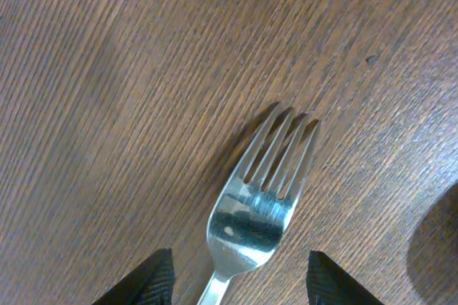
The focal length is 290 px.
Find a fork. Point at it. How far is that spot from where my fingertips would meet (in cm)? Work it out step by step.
Where the fingertips would meet: at (236, 264), depth ≈ 9.5 cm
Fork: at (251, 216), depth ≈ 11.7 cm
Ahead = object depth − fingertip depth = 11.7 − 9.5 = 2.2 cm
Right of the fingertips ≈ 0.6 cm
Down from the fingertips ≈ -1.1 cm
Straight-line distance = √(ahead² + right² + down²) = √(2.2² + 0.6² + (-1.1)²) = 2.5 cm
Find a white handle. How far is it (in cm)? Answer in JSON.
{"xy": [210, 299], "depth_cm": 12.7}
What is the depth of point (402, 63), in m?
0.11
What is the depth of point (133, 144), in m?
0.13
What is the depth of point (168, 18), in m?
0.12
